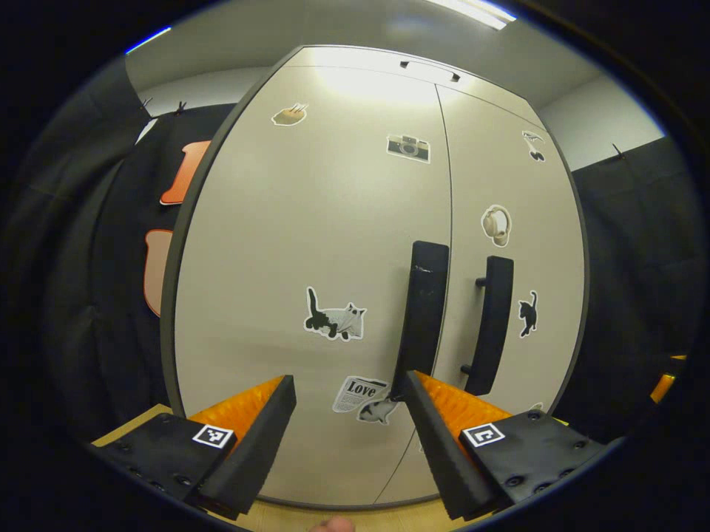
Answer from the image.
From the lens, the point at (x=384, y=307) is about 20.5 centimetres away.
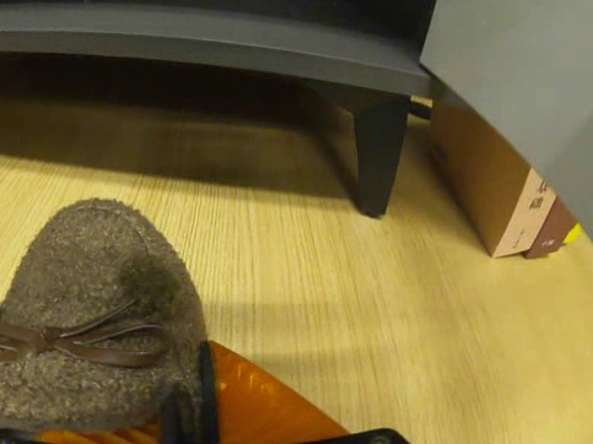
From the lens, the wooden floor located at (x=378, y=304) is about 23.4 centimetres away.
